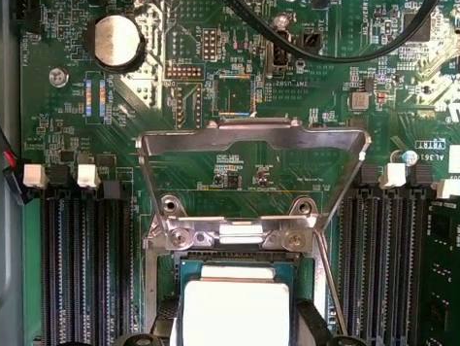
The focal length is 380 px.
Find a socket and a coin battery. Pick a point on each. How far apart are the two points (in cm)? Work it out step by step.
Socket: at (223, 256), depth ≈ 15.6 cm
Coin battery: at (117, 39), depth ≈ 15.1 cm
Offset in the image plane ≈ 9.6 cm
Depth offset = 15.6 - 15.1 = 0.5 cm
Total distance = sqrt(offset in the image plane^2 + depth offset^2) = sqrt(9.6^2 + 0.5^2) = 9.6 cm
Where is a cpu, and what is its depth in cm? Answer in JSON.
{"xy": [233, 318], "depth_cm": 15.3}
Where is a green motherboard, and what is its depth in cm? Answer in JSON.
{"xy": [213, 93], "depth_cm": 15.7}
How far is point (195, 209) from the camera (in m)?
0.16
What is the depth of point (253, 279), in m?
0.15
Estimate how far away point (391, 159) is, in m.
0.16
